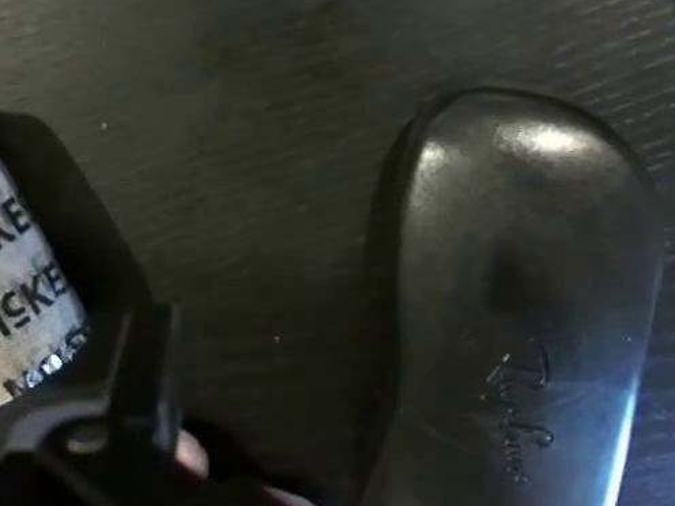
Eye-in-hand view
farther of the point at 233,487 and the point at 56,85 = The point at 56,85.
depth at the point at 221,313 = 321 millimetres.
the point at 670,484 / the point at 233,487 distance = 272 millimetres.
